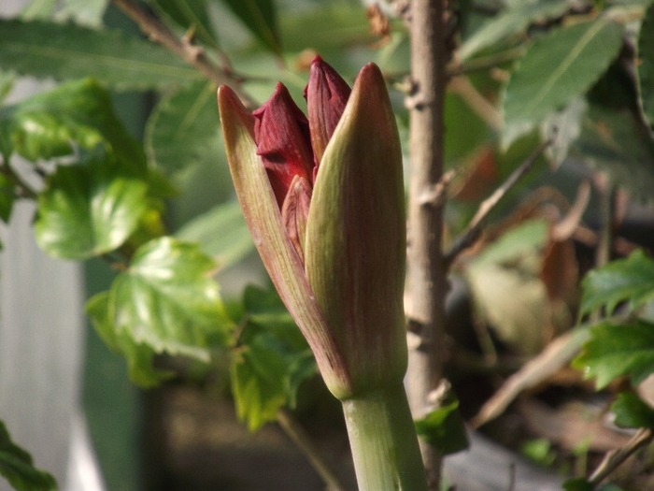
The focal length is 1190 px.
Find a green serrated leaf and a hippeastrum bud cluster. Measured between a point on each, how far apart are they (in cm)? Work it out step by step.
Green serrated leaf: pixel (268, 360), depth ≈ 42.4 cm
Hippeastrum bud cluster: pixel (330, 217), depth ≈ 28.8 cm
Difference in the image plane ≈ 5.2 cm
Depth difference = 42.4 - 28.8 = 13.6 cm
Total distance = √(difference in the image plane² + depth difference²) = √(5.2² + 13.6²) = 14.6 cm
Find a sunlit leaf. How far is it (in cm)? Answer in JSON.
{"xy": [558, 72], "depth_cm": 42.6}
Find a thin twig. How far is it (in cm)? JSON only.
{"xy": [491, 205], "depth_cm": 39.9}
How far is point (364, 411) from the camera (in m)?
0.307
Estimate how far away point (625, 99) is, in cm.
48.1
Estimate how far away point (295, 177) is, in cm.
29.5
